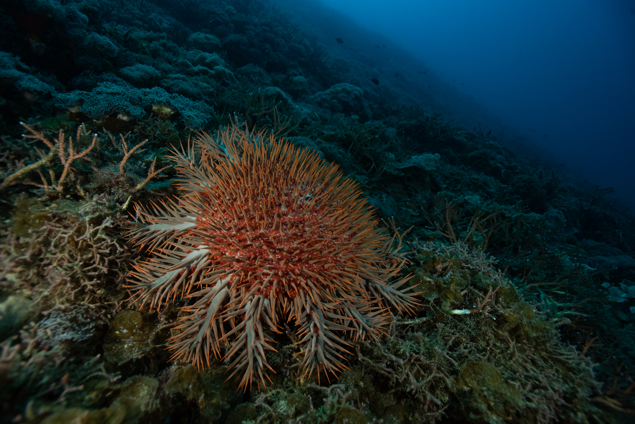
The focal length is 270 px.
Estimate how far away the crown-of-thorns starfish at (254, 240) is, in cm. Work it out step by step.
Edge pixels: (133, 294), (416, 294)
Physical span ≈ 28.4 cm
Apparent span = 416 - 133 = 283 px
Distance from the camera = focal length · physical span / apparent span = 270 · 28.4 / 283 = 27.1 cm
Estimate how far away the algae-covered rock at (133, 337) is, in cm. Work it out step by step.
Edge pixels: (125, 310), (125, 362)
Physical span ≈ 5.2 cm
Apparent span = 362 - 310 = 52 px
Distance from the camera = focal length · physical span / apparent span = 270 · 5.2 / 52 = 27.0 cm
